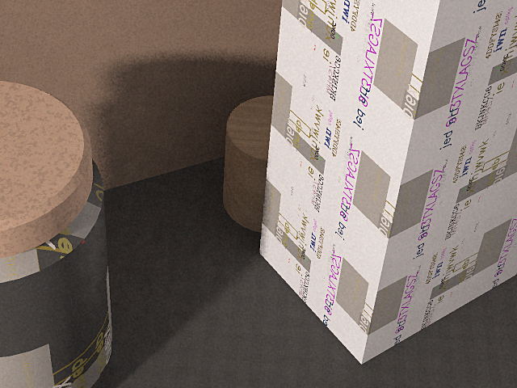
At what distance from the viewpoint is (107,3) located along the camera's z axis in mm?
390

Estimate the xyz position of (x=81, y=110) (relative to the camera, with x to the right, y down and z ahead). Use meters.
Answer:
(-0.069, -0.033, 0.419)

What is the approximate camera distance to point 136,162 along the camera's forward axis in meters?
0.45

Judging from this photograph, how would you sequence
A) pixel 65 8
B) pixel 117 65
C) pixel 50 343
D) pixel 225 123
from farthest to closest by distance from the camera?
pixel 225 123, pixel 117 65, pixel 65 8, pixel 50 343

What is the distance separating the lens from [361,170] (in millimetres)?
347

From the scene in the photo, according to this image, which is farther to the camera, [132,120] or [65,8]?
[132,120]

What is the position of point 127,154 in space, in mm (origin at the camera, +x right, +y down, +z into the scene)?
(-54, -16, 446)

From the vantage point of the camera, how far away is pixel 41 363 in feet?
1.11

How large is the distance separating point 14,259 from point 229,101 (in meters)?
0.17

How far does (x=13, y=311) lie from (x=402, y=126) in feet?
0.42

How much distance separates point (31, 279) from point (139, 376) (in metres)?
0.09

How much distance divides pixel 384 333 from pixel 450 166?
3.11 inches

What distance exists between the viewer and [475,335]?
411 mm

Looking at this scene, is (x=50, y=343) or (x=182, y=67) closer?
(x=50, y=343)

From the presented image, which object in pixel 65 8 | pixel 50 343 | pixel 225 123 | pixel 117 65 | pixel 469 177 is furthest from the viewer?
pixel 225 123

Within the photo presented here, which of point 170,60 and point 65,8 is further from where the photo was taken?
point 170,60

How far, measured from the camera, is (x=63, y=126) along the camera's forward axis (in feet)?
1.06

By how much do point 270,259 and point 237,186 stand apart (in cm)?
3.2

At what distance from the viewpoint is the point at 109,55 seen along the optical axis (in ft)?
1.33

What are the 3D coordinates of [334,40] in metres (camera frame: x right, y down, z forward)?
(0.023, -0.047, 0.331)

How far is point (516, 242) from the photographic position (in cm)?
41.3

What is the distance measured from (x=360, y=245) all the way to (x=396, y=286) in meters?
0.02

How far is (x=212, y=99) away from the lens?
1.463 feet
